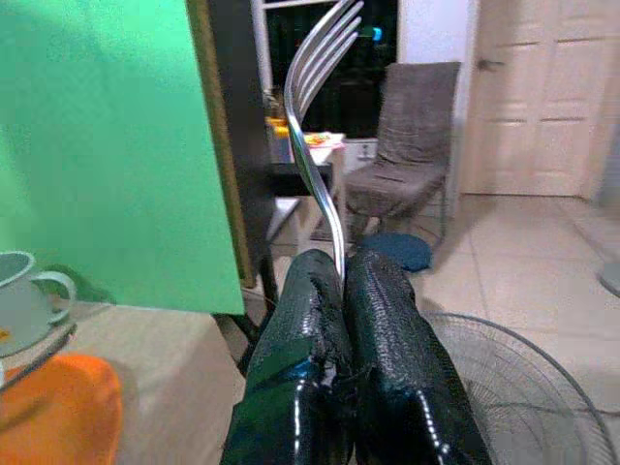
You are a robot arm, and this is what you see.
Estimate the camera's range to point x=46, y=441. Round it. 29 cm
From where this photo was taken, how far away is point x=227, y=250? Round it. 39 cm
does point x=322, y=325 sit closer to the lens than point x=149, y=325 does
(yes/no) yes
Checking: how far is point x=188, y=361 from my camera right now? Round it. 37 cm
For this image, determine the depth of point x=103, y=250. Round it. 43 cm
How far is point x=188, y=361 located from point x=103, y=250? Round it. 16 cm
